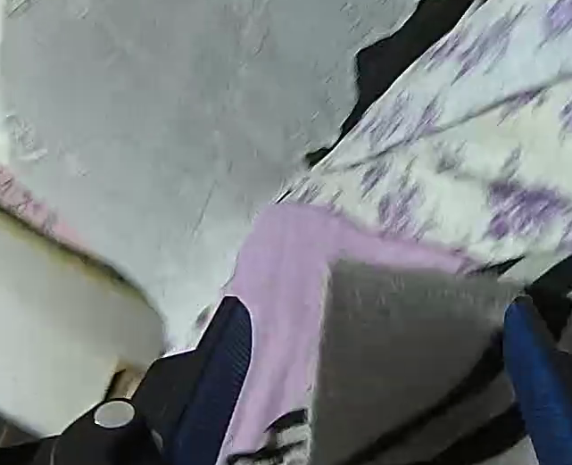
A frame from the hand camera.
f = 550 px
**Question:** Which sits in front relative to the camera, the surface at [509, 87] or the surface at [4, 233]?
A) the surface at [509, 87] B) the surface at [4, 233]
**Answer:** A) the surface at [509, 87]

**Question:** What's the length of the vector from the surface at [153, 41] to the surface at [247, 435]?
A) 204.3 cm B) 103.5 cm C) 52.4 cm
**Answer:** C) 52.4 cm

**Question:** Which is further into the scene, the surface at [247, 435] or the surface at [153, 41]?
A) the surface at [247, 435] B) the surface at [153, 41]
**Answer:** B) the surface at [153, 41]

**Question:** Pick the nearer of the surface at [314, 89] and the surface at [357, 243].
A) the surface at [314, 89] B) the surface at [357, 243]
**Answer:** B) the surface at [357, 243]

